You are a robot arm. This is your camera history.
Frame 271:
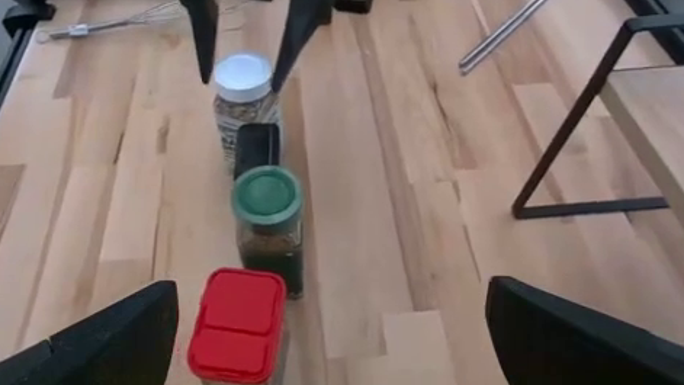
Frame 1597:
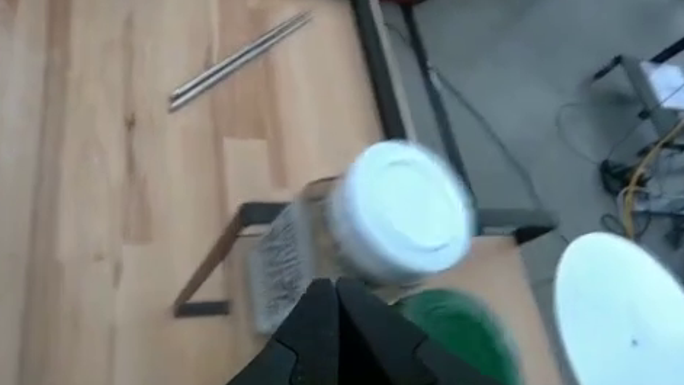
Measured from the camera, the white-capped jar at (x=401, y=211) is 14.6 cm away.
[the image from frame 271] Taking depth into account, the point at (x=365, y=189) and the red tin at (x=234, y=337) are 20.8 cm apart.
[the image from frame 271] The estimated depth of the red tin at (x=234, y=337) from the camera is 25.3 cm.
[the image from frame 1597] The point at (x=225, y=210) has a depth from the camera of 40.3 cm.
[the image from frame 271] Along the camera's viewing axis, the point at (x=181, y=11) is 58.6 cm out.
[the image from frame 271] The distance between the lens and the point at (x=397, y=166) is 44.6 cm.
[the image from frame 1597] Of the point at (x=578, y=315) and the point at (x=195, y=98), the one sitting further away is the point at (x=578, y=315).
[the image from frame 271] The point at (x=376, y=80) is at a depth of 51.8 cm.
